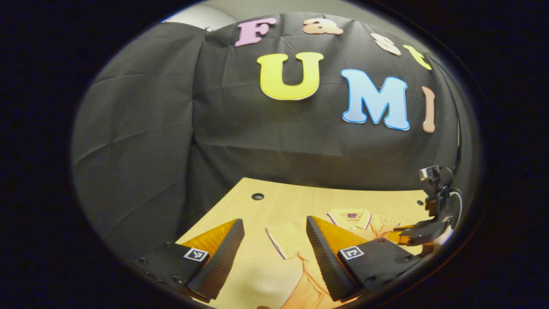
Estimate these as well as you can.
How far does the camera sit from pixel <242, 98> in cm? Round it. Pixel <242, 98> sits about 69 cm away.
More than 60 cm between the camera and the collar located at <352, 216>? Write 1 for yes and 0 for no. 0
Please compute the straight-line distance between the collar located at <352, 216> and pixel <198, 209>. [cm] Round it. roughly 105 cm
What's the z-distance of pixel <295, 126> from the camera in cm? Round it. Pixel <295, 126> sits about 66 cm away.
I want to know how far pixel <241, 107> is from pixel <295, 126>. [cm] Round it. That's roughly 33 cm.
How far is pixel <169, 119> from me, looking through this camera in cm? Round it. Depth: 64 cm.
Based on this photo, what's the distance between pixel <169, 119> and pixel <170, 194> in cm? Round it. roughly 53 cm
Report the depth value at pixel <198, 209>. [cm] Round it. 90 cm from the camera.
